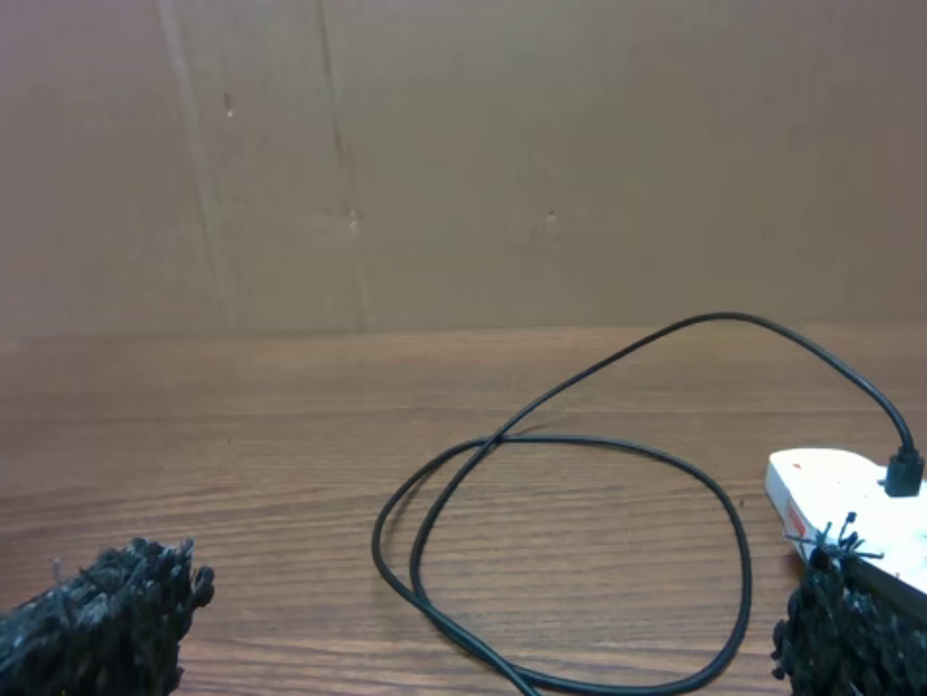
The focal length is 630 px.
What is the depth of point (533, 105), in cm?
55.8
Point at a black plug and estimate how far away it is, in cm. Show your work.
Pixel: (904, 472)
Endpoints: (901, 495), (908, 447)
Apparent size = √((908 - 901)² + (495 - 447)²) = 49 px
Actual size ≈ 2.2 cm
Distance from the camera = focal length × actual size / apparent size = 630 × 2.2 / 49 = 28.3 cm
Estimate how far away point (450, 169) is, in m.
0.58
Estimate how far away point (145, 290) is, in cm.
65.4
